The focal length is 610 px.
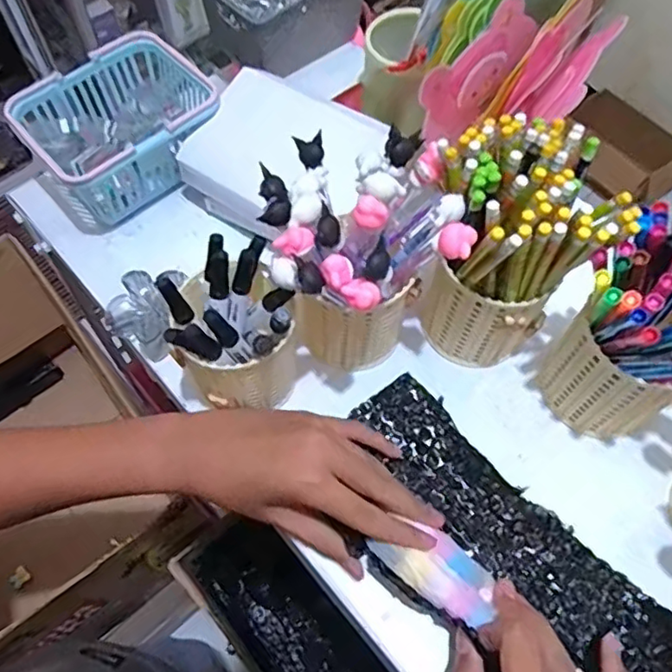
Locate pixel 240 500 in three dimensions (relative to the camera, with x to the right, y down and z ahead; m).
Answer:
(-0.063, 0.106, 0.391)

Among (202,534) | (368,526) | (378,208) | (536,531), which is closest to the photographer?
(378,208)

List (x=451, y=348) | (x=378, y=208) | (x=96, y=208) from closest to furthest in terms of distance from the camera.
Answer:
(x=378, y=208) → (x=451, y=348) → (x=96, y=208)

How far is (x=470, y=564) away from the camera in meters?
0.405

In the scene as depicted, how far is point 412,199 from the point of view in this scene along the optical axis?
43.0 cm

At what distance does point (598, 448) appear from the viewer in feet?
1.537

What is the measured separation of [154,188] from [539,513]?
0.423 meters

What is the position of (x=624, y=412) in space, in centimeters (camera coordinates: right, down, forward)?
(19.4, 5.1, 42.8)

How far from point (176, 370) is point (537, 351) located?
0.971 ft

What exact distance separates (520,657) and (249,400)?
0.226 metres

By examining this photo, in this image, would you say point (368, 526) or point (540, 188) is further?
point (368, 526)

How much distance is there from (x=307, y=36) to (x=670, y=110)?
159.0cm

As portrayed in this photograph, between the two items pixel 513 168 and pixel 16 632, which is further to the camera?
pixel 16 632

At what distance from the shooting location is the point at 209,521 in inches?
26.55

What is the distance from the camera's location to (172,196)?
0.577m

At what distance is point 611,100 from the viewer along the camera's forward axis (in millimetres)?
1936

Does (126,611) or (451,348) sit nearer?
(451,348)

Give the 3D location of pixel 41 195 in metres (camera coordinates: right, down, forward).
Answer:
(-0.286, -0.136, 0.567)

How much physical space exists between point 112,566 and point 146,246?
307 millimetres

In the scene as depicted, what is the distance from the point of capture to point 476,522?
43.9 centimetres

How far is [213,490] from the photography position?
15.29 inches

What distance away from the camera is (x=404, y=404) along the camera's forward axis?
46.6 centimetres

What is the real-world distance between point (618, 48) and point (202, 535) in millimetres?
1895
